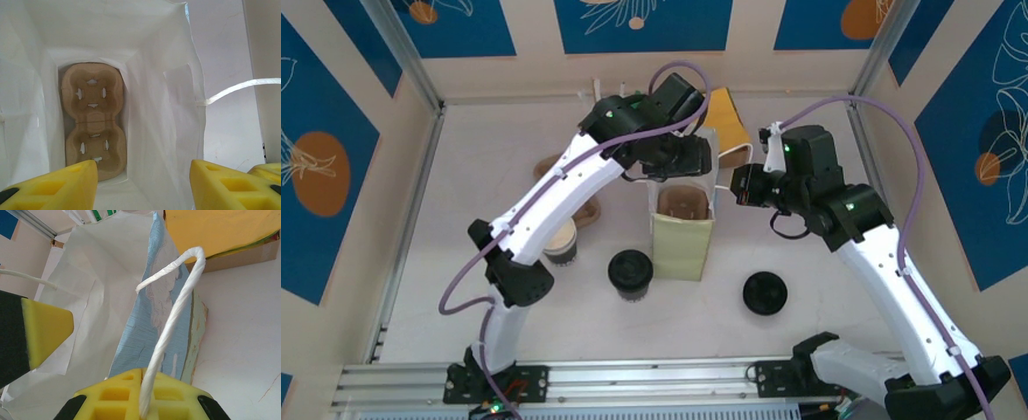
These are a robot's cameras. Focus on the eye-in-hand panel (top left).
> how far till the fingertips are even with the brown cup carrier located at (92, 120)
19.8 cm
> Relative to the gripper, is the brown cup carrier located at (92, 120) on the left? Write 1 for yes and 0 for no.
1
